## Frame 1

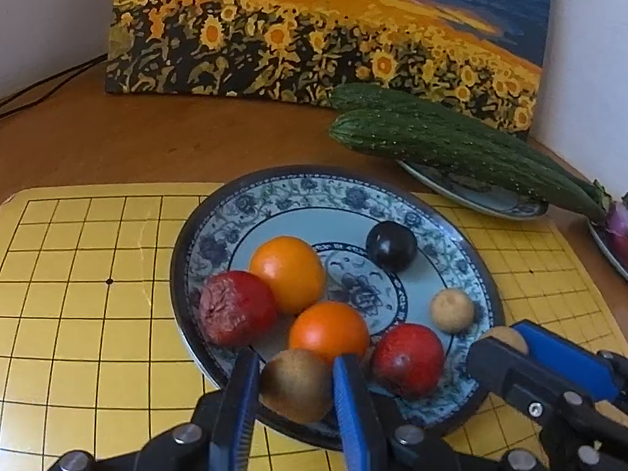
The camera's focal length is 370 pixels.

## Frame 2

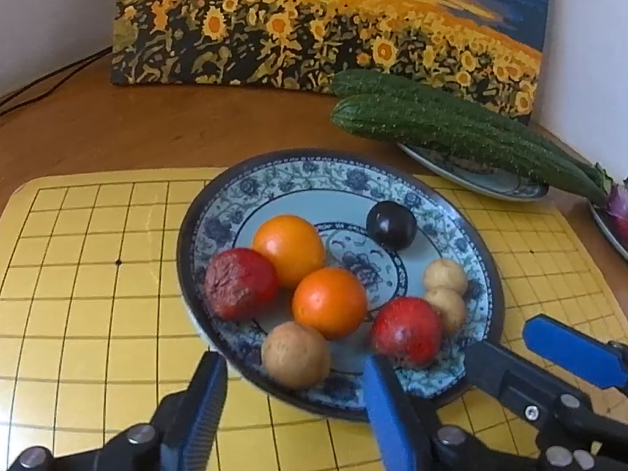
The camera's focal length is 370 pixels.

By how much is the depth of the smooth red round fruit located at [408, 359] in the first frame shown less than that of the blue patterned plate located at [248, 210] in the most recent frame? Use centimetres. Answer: 7.1 cm.
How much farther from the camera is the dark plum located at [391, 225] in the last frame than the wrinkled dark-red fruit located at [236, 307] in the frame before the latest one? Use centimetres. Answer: 5.8 cm.
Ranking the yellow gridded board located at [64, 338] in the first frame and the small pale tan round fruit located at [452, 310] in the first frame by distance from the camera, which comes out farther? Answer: The small pale tan round fruit.
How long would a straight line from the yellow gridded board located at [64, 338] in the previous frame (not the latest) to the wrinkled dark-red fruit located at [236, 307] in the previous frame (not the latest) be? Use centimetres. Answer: 8.8 cm.
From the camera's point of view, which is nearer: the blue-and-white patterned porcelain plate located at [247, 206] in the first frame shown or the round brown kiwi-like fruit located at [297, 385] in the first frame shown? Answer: The round brown kiwi-like fruit.
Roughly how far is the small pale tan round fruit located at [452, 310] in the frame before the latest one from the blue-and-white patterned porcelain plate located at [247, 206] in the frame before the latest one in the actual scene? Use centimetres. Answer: 12.5 cm.
